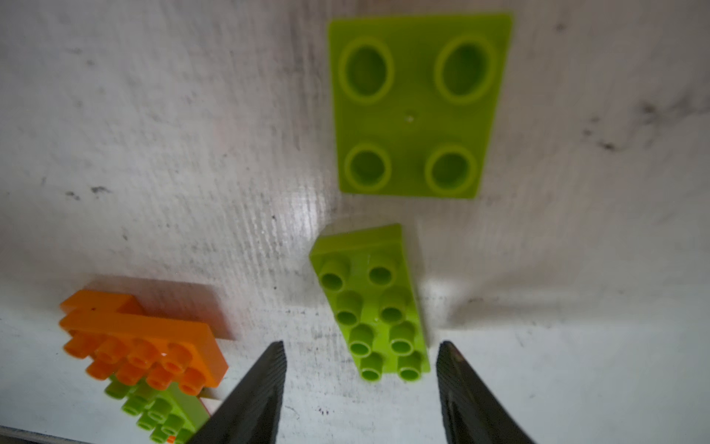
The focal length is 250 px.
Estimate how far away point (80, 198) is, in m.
0.099
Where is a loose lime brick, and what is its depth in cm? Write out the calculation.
Location: (375, 303)
Opposite edges: (334, 317), (415, 298)
Size in the image = sqrt((415 - 334)**2 + (317 - 298)**2) = 83 px
Real size ~ 2.9 cm
Distance from the camera = focal length * real size / size in the image = 250 * 2.9 / 83 = 8.7 cm
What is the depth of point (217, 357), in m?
0.117
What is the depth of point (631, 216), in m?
0.078
